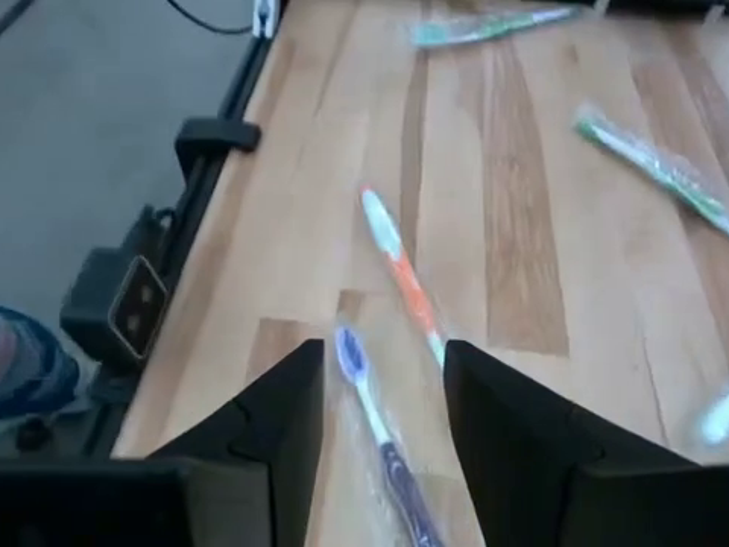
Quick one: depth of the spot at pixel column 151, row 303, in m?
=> 0.257 m
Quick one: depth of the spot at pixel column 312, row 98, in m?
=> 0.405 m
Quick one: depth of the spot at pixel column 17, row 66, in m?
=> 1.792 m
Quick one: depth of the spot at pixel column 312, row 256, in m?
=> 0.313 m
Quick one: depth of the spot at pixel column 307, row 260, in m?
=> 0.310 m
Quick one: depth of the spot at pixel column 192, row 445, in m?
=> 0.060 m
